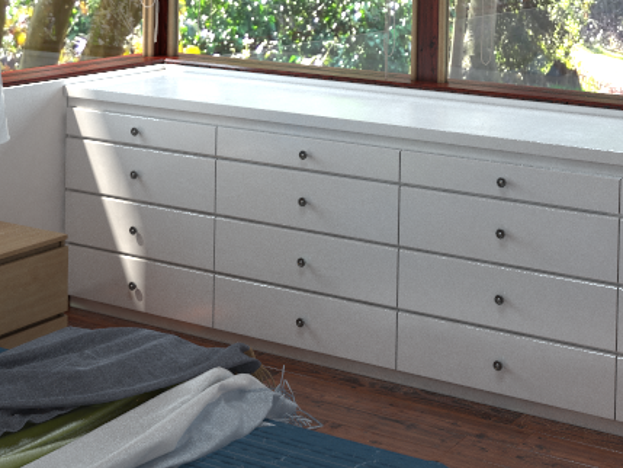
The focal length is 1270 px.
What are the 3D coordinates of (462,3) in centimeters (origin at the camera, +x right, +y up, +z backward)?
(58, 87, -483)

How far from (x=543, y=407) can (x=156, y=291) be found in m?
1.58

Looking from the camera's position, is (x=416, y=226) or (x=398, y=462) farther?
(x=416, y=226)

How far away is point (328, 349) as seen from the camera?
462 cm

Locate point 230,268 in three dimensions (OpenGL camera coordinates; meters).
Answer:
(-0.29, -0.11, -4.80)

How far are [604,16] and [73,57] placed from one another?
2.20 metres

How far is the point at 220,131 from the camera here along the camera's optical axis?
471cm

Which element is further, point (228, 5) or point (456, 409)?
point (228, 5)

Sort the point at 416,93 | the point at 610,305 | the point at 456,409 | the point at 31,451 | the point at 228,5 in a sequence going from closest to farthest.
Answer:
the point at 31,451, the point at 610,305, the point at 456,409, the point at 416,93, the point at 228,5

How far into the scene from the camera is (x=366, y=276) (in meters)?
4.47

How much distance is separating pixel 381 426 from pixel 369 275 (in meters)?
0.52

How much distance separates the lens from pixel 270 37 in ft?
17.7

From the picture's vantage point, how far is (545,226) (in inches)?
159

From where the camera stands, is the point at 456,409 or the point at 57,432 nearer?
the point at 57,432

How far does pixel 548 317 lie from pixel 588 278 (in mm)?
195

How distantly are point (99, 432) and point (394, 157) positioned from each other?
58.3 inches

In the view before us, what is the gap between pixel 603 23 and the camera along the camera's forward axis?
178 inches

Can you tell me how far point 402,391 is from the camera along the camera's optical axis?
14.6 feet

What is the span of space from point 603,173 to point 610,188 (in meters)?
0.05

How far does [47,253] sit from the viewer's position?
4316 millimetres

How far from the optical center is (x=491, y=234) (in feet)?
13.6

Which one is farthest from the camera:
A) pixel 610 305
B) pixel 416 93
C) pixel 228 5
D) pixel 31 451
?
pixel 228 5

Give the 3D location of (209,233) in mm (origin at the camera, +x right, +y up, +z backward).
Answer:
(-368, 12, -4826)
